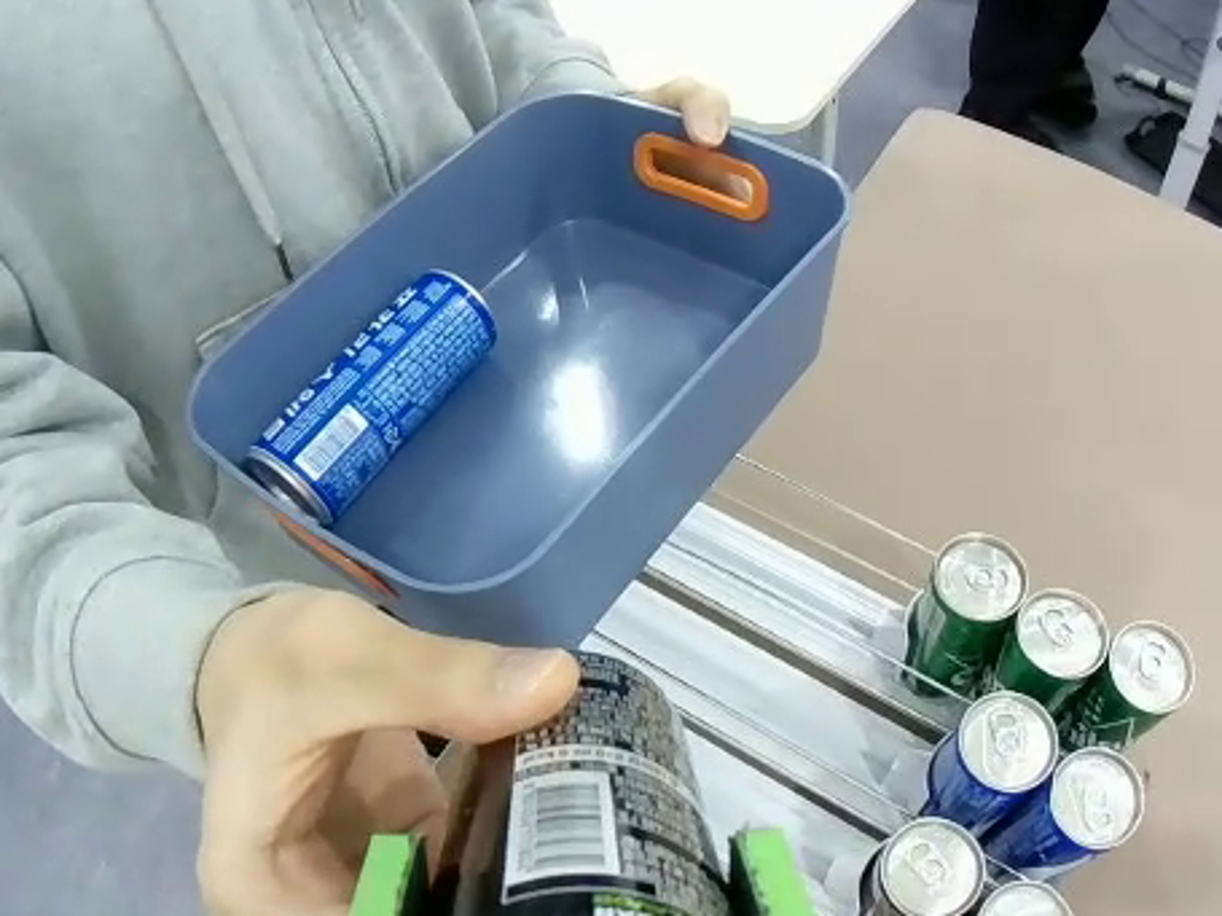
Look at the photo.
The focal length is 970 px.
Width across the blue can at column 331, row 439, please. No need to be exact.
Roughly 2 inches.

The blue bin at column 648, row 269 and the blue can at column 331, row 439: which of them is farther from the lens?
The blue bin is the more distant one.

